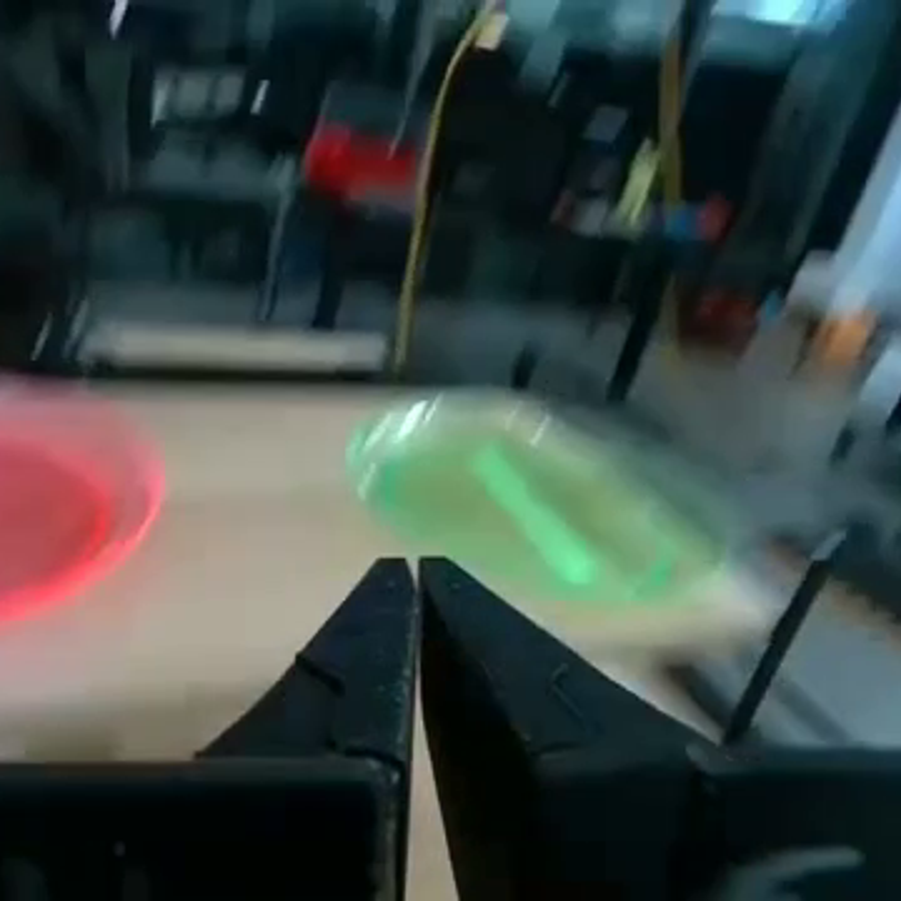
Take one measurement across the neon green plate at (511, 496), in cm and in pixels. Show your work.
Physical span ≈ 15.1 cm
Edge pixels: (362, 430), (706, 574)
Span in pixels = sqrt((706 - 362)^2 + (574 - 430)^2) = 373 px
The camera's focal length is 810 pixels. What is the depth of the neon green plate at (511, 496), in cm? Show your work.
Distance = focal length * physical span / span in pixels = 810 * 15.1 / 373 = 32.8 cm
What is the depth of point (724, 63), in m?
3.49
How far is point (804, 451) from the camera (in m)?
3.14
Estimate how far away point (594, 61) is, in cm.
324.8
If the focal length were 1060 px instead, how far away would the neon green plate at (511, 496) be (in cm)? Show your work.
Distance = focal length * physical span / span in pixels = 1060 * 15.1 / 373 = 42.9 cm
